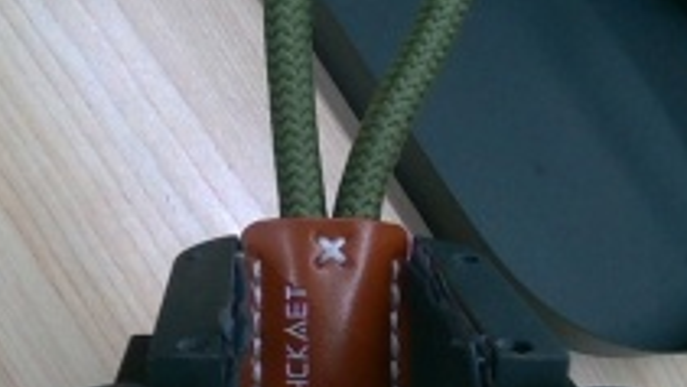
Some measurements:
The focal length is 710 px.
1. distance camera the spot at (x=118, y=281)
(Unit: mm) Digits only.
231
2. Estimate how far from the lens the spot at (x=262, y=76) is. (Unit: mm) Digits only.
265
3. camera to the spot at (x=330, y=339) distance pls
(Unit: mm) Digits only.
92
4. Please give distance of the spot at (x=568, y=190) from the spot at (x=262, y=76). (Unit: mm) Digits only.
123
